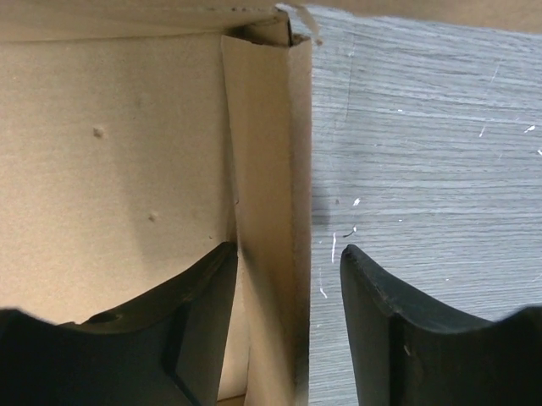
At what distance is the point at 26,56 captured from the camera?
11.0 centimetres

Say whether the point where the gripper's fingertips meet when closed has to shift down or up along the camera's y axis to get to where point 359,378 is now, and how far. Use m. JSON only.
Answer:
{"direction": "down", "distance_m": 0.033}

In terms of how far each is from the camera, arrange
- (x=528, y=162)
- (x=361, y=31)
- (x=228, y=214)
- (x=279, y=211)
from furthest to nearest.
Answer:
(x=528, y=162) → (x=228, y=214) → (x=361, y=31) → (x=279, y=211)

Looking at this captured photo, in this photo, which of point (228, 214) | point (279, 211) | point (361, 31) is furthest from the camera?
point (228, 214)

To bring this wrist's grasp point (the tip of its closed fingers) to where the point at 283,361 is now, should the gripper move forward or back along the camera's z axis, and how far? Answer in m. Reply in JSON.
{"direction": "back", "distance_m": 0.025}

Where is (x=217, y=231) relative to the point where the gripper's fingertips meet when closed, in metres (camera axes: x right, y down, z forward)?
(-0.028, -0.008, 0.001)

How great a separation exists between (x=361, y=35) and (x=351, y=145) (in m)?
0.040

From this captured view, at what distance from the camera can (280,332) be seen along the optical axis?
0.121m

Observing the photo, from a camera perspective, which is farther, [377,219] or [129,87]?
[377,219]

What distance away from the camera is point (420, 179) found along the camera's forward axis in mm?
159

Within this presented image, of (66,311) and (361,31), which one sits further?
(66,311)

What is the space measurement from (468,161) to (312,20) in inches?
3.72

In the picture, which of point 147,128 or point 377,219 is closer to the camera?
point 147,128

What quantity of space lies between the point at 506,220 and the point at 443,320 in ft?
0.470

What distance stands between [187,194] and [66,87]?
51mm

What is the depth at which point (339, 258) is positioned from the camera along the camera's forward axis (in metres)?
0.170

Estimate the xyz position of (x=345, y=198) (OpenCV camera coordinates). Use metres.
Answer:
(0.032, -0.002, 0.155)

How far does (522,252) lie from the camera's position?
0.644ft

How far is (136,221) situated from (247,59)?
76 millimetres

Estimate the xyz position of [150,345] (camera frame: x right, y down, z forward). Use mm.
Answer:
(-20, 24, 62)

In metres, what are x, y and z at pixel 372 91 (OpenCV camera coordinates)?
(0.038, -0.042, 0.136)

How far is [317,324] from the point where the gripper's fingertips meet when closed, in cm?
6.2

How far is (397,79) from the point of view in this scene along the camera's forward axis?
13.6cm

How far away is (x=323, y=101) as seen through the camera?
13.4cm

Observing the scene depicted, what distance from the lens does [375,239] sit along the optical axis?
0.170 m

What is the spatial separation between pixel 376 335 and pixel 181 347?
4.4cm

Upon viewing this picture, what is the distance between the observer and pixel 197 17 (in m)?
0.109
